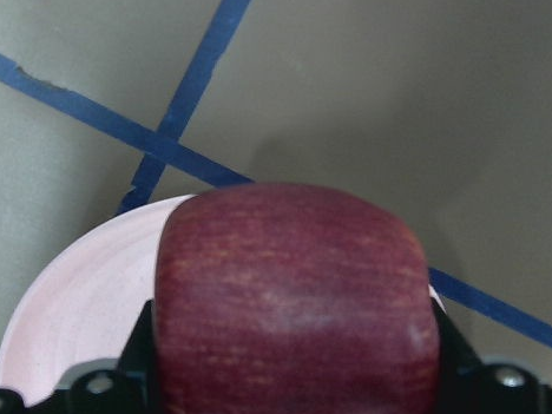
The point at [507, 387] or the point at [328, 217], farther from camera?
Answer: point at [328, 217]
From the camera, how far is the point at [340, 376], in cm? Leave out the unit.
Answer: 11.4
Depth to the point at [438, 322], please. (in cm) Leave out the unit.
Answer: 13.6
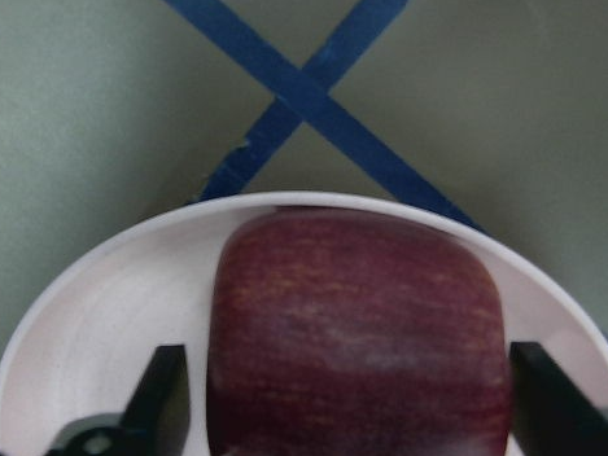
The point at [569, 318] or the point at [390, 219], farther from camera?
Answer: point at [569, 318]
From the camera, how far is the point at [235, 329], in cm? Leave out the unit.
Answer: 12.0
Depth to the point at [84, 447], please. (in cm) Leave out the unit.
Answer: 10.0
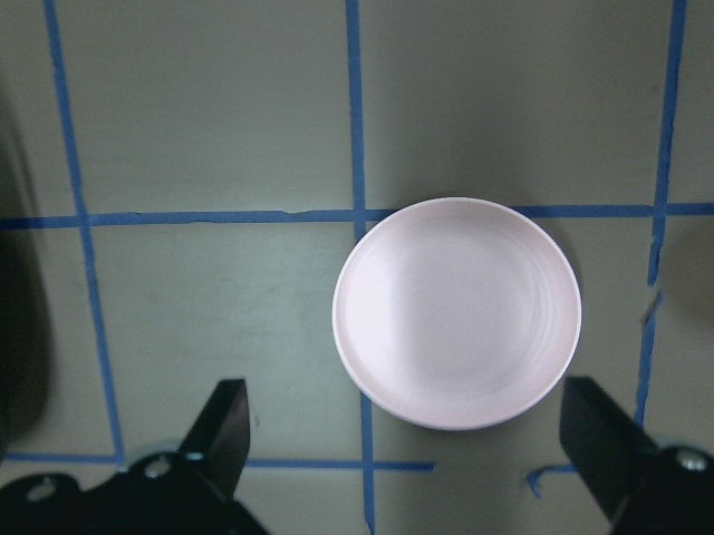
From the camera, how far is the point at [649, 147], in cm? Leave out the unit.
Answer: 40.5
Depth to the point at [263, 16], please. (in cm) Leave out the unit.
Answer: 40.4
